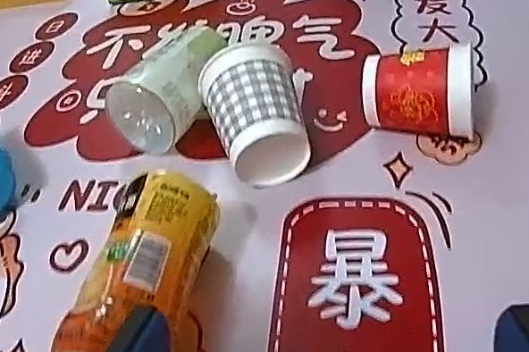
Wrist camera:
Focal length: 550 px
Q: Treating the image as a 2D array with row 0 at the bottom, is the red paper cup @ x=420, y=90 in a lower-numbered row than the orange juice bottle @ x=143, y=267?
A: no
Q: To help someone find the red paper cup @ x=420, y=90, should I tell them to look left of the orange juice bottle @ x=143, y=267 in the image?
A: no
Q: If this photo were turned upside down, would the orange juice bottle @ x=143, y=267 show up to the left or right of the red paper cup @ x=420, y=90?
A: right
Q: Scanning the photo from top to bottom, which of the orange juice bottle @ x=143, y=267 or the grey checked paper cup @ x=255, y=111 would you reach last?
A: the orange juice bottle
